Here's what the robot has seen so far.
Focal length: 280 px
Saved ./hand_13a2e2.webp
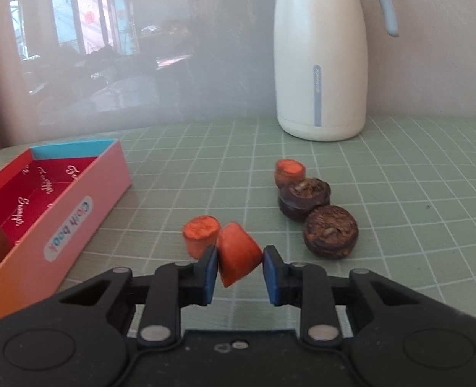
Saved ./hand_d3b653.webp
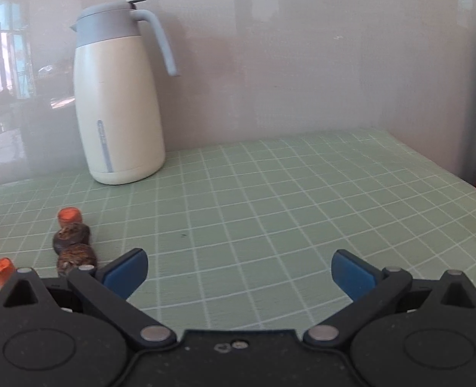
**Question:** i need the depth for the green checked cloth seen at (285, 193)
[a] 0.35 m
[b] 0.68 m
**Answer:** a

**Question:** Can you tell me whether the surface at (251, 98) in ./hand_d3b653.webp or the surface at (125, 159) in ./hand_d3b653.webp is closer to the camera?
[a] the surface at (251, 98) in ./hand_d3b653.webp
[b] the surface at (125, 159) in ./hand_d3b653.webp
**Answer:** b

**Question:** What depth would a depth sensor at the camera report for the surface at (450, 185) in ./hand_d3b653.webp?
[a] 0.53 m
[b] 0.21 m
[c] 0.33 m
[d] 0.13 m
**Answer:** c

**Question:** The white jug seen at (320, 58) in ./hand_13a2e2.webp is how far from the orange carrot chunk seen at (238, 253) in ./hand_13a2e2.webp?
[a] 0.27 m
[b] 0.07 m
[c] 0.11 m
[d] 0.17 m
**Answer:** a

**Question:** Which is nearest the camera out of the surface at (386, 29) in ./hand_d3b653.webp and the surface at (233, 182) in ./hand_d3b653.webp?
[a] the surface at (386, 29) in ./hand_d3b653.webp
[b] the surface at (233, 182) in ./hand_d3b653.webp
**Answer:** b

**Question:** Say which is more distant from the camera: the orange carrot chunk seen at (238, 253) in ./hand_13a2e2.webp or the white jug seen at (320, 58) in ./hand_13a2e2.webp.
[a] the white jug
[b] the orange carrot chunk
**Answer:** a

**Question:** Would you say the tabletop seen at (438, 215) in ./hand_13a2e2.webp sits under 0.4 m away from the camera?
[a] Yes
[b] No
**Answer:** a

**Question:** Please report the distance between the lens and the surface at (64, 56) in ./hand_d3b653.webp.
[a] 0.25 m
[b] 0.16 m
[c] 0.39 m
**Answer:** c

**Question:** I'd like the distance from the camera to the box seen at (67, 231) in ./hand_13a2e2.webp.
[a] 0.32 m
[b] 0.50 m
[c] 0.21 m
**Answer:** c

